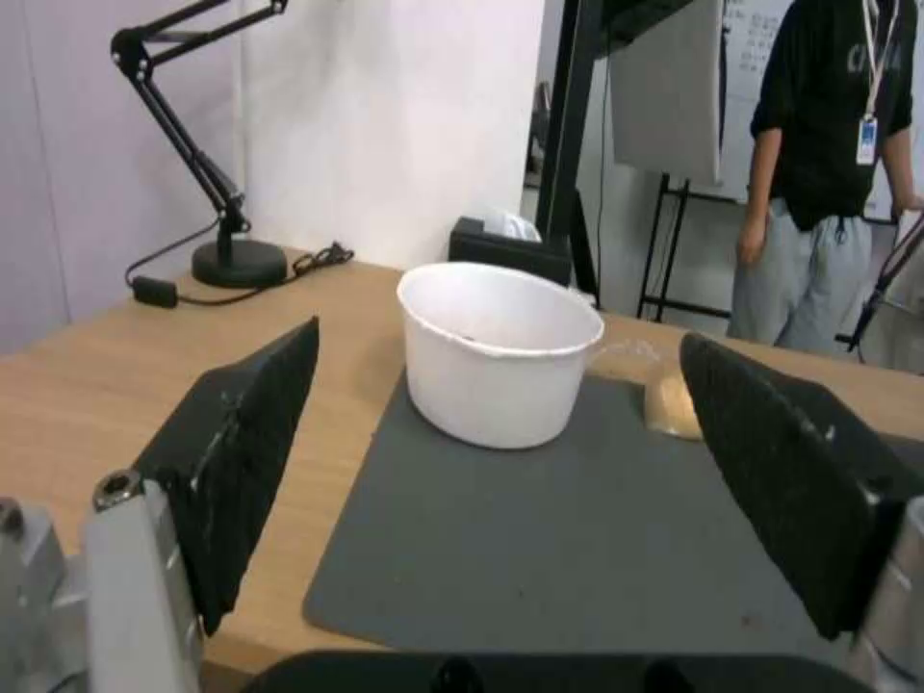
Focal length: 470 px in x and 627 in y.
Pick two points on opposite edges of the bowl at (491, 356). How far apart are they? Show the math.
Physical size ≈ 18.1 cm
Edge pixels: (404, 340), (583, 374)
Size in pixels = √((583 − 404)² + (374 − 340)²) = 182 px
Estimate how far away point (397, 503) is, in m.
0.40
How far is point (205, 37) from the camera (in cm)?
68.7
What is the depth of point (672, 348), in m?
0.76
